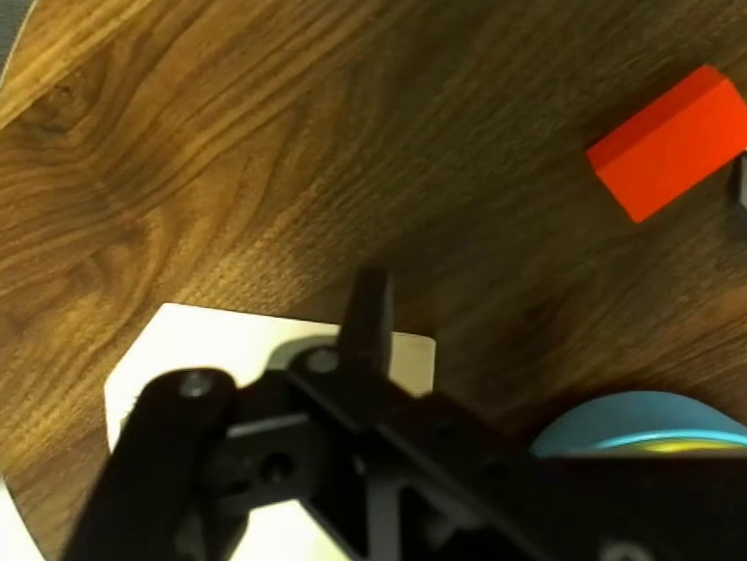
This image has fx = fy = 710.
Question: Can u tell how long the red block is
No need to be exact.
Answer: approx. 0.06 m

